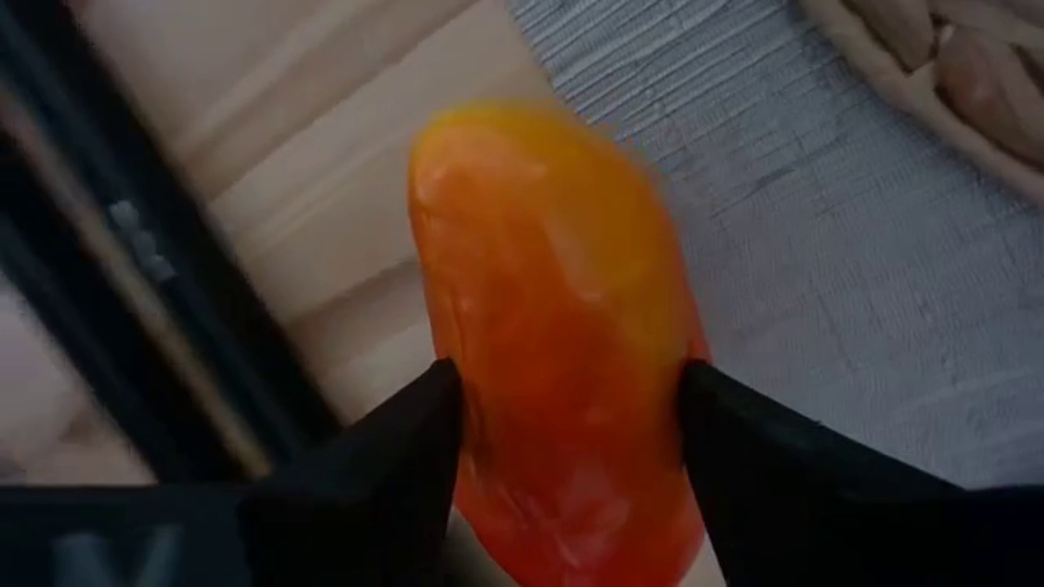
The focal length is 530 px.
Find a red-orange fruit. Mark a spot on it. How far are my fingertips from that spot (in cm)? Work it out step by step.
Where the fingertips would meet: at (574, 390), depth ≈ 11.0 cm
Red-orange fruit: at (563, 326), depth ≈ 9.4 cm
Ahead = object depth − fingertip depth = 9.4 − 11.0 = -1.6 cm
Right of the fingertips ≈ -0.3 cm
Down from the fingertips ≈ -1.4 cm
Straight-line distance = √(ahead² + right² + down²) = √((-1.6)² + (-0.3)² + (-1.4)²) = 2.1 cm
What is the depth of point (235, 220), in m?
0.182
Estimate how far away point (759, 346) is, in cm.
14.7
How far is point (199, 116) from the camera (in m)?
0.172
